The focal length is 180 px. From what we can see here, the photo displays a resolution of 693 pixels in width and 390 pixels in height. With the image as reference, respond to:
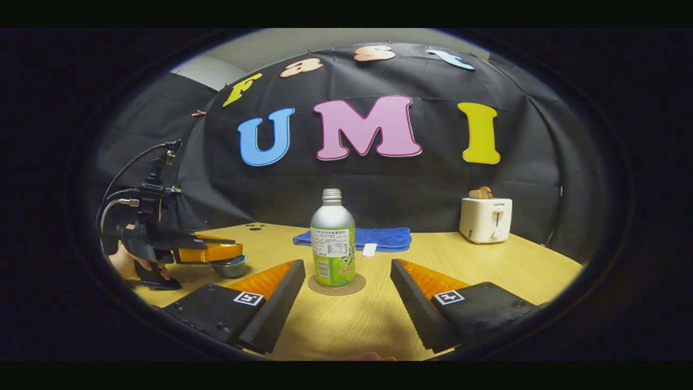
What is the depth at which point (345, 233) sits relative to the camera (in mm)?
237

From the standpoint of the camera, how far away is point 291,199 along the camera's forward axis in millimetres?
674

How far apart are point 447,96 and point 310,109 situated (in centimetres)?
52.2

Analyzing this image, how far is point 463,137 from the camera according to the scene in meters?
0.449

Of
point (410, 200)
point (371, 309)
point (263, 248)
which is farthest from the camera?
point (410, 200)

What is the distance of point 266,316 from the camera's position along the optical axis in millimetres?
61

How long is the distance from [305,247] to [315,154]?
1.221 feet

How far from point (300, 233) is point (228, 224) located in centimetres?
40.6

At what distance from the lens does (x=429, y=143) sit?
1.631 ft

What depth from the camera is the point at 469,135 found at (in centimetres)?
43.6

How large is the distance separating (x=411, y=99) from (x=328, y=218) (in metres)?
0.544

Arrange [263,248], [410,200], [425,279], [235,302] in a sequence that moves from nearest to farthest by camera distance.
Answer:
1. [235,302]
2. [425,279]
3. [263,248]
4. [410,200]

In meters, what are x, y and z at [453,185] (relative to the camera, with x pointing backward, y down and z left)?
(-0.497, -0.040, -0.357)

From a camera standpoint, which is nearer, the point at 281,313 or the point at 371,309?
the point at 281,313

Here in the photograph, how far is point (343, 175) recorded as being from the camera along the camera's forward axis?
607 millimetres

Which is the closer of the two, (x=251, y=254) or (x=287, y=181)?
(x=251, y=254)

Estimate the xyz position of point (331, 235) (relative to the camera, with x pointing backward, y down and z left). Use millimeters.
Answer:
(-232, 63, 20)

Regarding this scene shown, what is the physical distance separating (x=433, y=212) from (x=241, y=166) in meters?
0.825

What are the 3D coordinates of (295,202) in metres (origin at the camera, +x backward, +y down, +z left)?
(-0.672, 0.034, 0.205)

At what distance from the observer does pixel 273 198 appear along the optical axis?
27.23 inches

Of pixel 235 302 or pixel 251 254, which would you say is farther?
pixel 251 254

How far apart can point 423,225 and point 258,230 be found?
0.651 meters

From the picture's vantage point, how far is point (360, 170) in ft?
1.926
